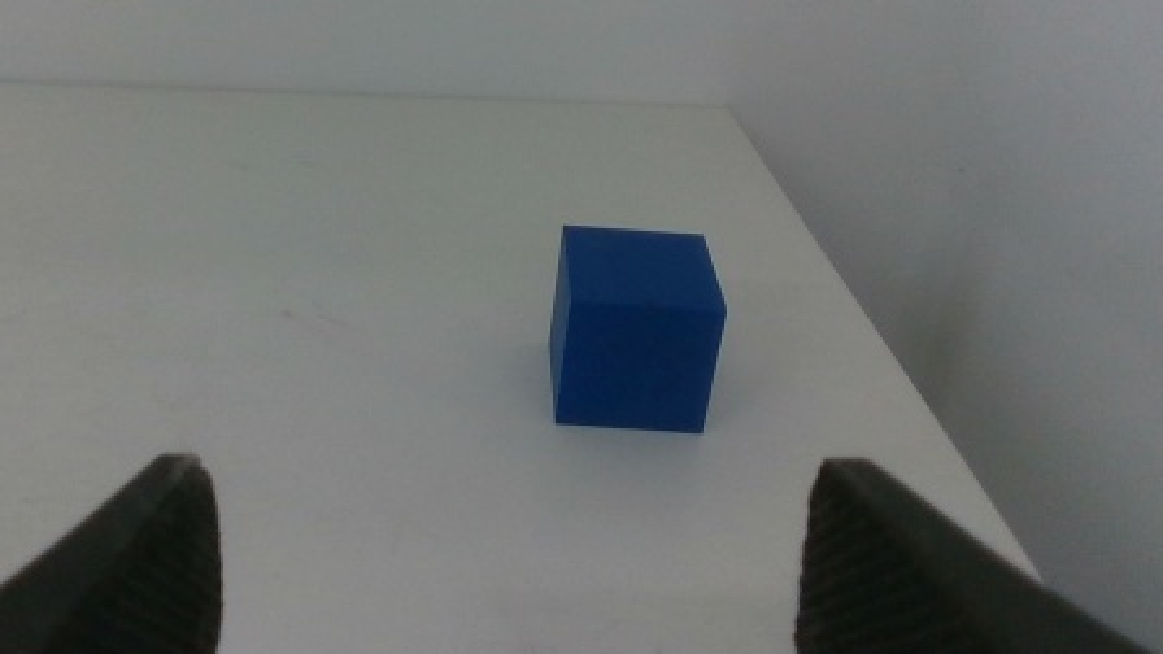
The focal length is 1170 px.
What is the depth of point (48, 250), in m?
0.477
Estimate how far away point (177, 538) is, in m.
0.103
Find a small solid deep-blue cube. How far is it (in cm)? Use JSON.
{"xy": [639, 294], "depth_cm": 37.1}
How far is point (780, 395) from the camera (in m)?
0.415
